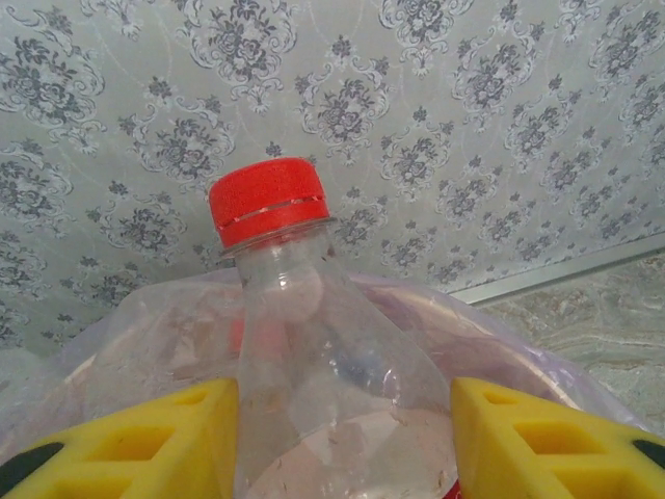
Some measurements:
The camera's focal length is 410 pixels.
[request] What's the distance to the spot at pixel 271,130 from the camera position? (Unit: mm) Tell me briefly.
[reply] Maybe 291 mm.
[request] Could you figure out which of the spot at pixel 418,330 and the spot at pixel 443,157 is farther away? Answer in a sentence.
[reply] The spot at pixel 443,157 is farther.
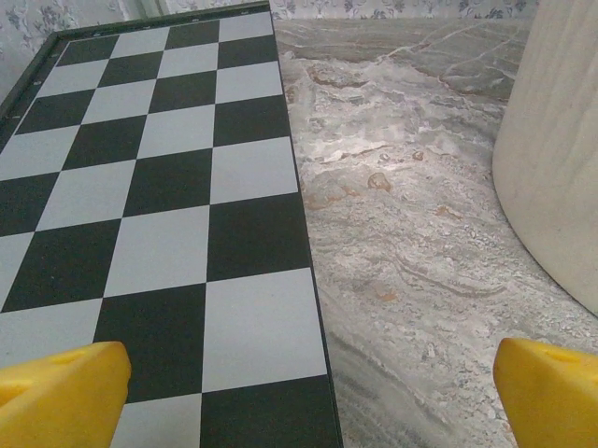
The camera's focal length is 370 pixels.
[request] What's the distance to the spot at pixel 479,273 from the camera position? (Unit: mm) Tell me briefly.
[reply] Maybe 175 mm.
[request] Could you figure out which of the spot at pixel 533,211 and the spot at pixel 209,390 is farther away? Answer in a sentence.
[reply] The spot at pixel 533,211 is farther.
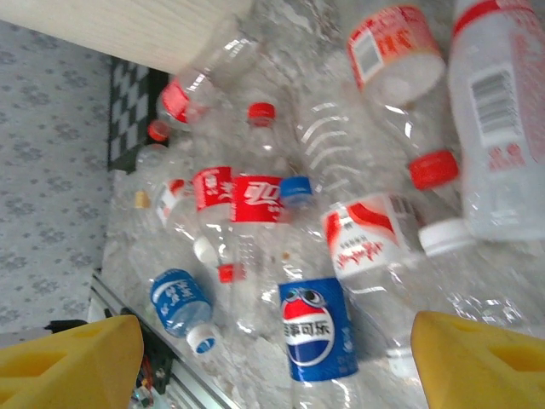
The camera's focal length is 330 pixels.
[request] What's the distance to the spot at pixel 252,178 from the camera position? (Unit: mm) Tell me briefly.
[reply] Maybe 324 mm.
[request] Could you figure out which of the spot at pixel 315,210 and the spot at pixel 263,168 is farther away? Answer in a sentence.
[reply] The spot at pixel 263,168 is farther.
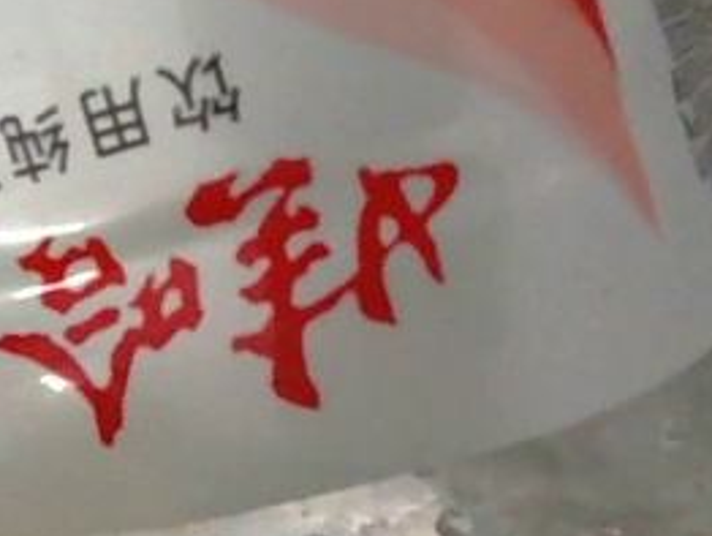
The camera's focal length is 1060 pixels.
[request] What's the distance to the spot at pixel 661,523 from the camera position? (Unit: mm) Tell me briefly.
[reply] Maybe 68 mm.
